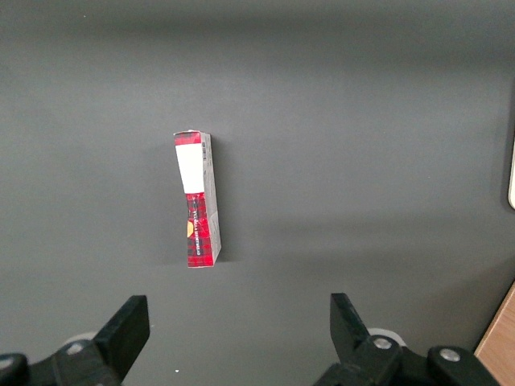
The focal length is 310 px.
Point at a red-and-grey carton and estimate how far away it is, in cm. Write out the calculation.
Pixel: (199, 202)
Edges: (191, 130), (206, 266)
Size in the image = sqrt((206 - 191)^2 + (266 - 130)^2) = 137 px
True size: about 21.2 cm
Depth = focal length * true size / size in the image = 310 * 21.2 / 137 = 48.0 cm
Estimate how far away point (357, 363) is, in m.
0.087
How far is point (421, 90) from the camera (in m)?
0.502
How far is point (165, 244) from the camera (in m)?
0.550
